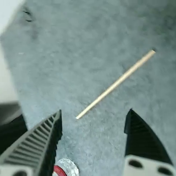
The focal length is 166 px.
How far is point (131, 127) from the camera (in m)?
0.103
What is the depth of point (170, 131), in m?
0.276
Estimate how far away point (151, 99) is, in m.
0.291
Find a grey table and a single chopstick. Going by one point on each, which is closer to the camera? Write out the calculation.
Grey table: at (84, 48), depth ≈ 36.5 cm
Single chopstick: at (117, 83), depth ≈ 32.8 cm
Compare the depths: 32.8 < 36.5
Closer: single chopstick
